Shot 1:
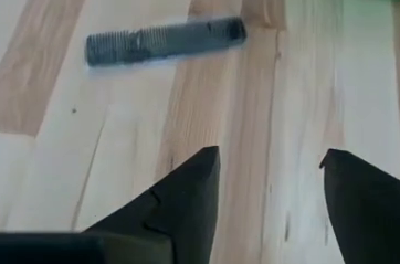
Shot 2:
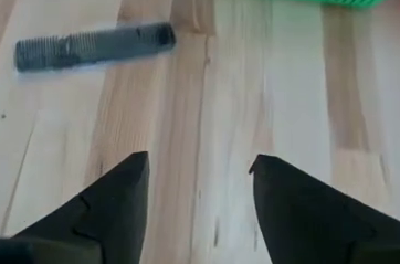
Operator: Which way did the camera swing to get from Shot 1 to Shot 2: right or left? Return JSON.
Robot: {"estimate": "right"}
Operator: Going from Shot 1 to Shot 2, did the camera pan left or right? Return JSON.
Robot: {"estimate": "right"}
